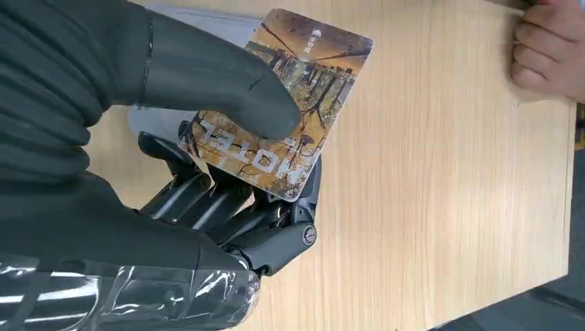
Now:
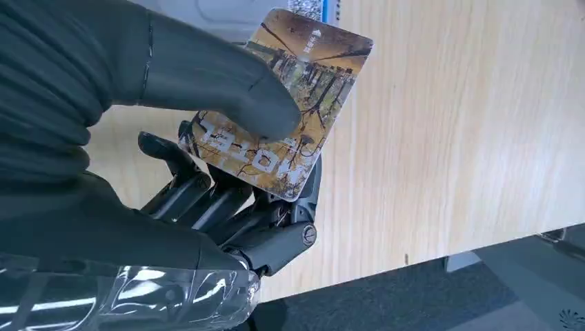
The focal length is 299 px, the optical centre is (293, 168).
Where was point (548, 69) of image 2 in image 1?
[497, 146]
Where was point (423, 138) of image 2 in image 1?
[400, 215]
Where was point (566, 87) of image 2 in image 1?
[514, 159]
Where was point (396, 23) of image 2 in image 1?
[367, 119]
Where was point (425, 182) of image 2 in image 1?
[406, 255]
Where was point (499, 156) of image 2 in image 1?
[469, 225]
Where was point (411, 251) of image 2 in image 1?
[400, 325]
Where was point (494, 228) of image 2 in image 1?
[475, 293]
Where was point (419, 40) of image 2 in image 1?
[388, 131]
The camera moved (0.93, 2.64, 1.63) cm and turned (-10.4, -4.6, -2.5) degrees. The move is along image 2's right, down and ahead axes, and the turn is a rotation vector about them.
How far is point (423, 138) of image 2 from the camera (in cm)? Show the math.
Same point in image 1: (400, 215)
Lens distortion: small
Without the rotation = (400, 215) rotated by (10.4, 4.6, 2.5) degrees = (425, 166)
Disparity in y = 166 - 138 = 28 px
Pixels from centre = 166 - 168 = -2 px
Depth = (focal length · move down - pixels from centre · move ahead) / disparity = (299 · 2.64 - (-2) · 1.63) / 28 = (789.36 - (-3.26)) / 28 = 792.62 / 28 = 28.3 cm
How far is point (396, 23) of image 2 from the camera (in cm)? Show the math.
Same point in image 1: (367, 119)
Lens distortion: small
Without the rotation = (367, 119) rotated by (10.4, 4.6, 2.5) degrees = (401, 63)
Disparity in y = 63 - 23 = 40 px
Pixels from centre = 63 - 168 = -105 px
Depth = (focal length · move down - pixels from centre · move ahead) / disparity = (299 · 2.64 - (-105) · 1.63) / 40 = (789.36 - (-171.15)) / 40 = 960.51 / 40 = 24.0 cm
